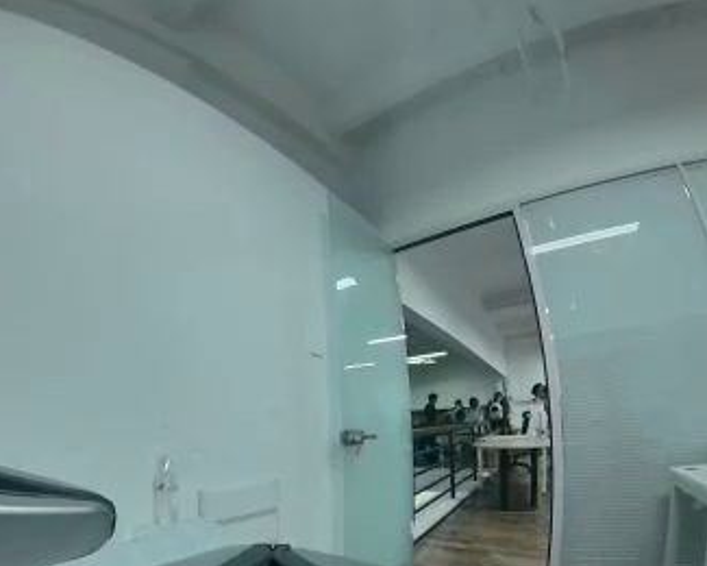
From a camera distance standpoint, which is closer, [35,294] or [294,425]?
[35,294]

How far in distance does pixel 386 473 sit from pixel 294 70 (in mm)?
2631

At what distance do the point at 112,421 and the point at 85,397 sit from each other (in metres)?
0.098

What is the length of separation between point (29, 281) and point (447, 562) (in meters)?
2.717

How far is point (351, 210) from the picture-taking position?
203.5 cm

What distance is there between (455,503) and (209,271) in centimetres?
342.1

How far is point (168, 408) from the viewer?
31.86 inches

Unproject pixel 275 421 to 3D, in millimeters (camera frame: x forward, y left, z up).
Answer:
(1139, 288, -519)

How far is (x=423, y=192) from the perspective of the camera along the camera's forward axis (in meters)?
2.488

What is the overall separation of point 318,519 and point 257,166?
1649mm

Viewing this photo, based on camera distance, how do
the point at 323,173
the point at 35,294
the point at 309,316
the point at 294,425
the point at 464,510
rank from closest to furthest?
the point at 35,294
the point at 294,425
the point at 309,316
the point at 323,173
the point at 464,510

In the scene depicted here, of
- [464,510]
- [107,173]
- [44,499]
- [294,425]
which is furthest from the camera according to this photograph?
[464,510]

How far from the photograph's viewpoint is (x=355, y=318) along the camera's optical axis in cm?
171.2

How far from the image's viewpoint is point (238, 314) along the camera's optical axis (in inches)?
45.79

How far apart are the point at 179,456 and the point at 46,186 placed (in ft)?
2.997

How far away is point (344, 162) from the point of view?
2.816 metres

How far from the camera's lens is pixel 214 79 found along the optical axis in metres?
1.807

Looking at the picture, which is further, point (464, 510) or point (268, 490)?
point (464, 510)

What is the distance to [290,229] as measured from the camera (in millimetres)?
1603

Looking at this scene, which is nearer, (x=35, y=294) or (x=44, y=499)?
(x=44, y=499)

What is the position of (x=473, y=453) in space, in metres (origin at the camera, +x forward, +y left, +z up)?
(3.888, -1.653, -2.107)

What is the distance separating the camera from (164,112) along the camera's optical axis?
1.187m

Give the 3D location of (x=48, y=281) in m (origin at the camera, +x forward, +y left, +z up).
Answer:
(0.646, 0.782, 0.055)
